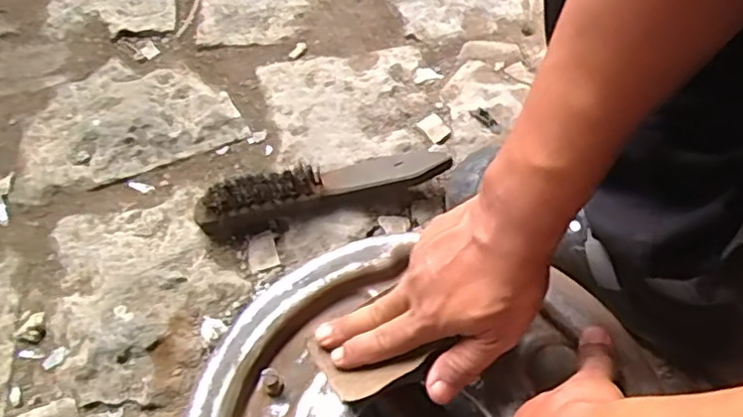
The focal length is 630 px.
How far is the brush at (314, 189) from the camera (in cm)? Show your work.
Opposite edges: (194, 220), (443, 152)
Actual size across the line of sight ~ 23.7 cm
Size in the image = sqrt((443 - 194)**2 + (220 - 152)**2) = 258 px
Distance = focal length * actual size / size in the image = 630 * 23.7 / 258 = 57.9 cm
